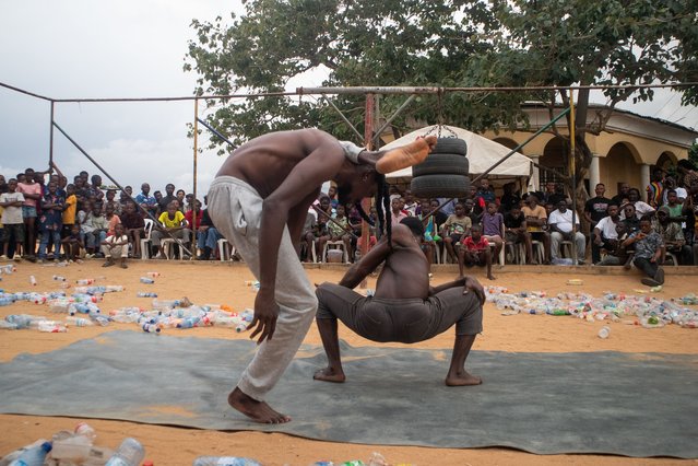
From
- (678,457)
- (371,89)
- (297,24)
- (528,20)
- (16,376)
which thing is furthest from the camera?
(297,24)

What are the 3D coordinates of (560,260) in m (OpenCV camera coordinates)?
(4.03, 0.53, 11.99)

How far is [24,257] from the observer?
1194cm

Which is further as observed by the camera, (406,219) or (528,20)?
(528,20)

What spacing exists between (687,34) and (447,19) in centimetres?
580

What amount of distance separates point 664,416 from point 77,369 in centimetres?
395

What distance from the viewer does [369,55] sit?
15.8 m

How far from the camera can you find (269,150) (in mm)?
3504

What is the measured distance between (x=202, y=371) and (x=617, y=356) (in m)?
3.63

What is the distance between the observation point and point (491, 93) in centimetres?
1311

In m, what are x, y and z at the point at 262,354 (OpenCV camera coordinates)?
(-0.48, 0.67, 3.47)

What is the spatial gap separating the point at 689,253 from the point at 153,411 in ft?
36.1

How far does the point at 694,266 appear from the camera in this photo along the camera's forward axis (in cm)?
1114

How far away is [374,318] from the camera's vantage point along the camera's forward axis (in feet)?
14.4

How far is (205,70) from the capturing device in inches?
738

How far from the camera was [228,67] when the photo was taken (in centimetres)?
1852

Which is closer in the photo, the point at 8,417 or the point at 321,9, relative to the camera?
the point at 8,417

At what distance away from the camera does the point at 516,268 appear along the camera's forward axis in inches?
461

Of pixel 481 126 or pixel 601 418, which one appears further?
pixel 481 126

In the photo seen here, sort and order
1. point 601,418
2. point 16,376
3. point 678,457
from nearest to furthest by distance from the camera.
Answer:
point 678,457
point 601,418
point 16,376

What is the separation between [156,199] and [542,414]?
12330 mm

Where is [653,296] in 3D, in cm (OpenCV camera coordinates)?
(474, 99, 980)

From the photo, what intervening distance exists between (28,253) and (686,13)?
44.4ft
